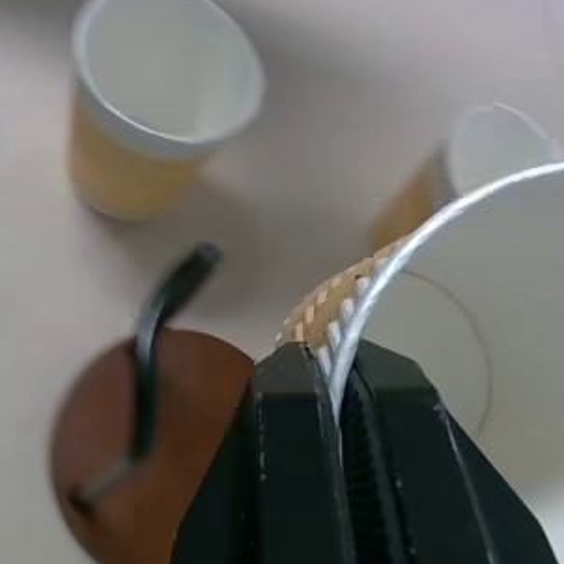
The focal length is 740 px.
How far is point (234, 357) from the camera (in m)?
0.331
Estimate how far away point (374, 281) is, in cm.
8.7
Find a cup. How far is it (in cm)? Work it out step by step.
Location: (169, 73)
Endpoints: (75, 96), (259, 103)
Apparent span = √((259 − 75)² + (103 − 96)²) = 184 px
True span ≈ 7.2 cm
Depth = focal length × true span ÷ apparent span = 740 × 7.2 ÷ 184 = 29.0 cm
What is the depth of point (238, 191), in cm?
37.5
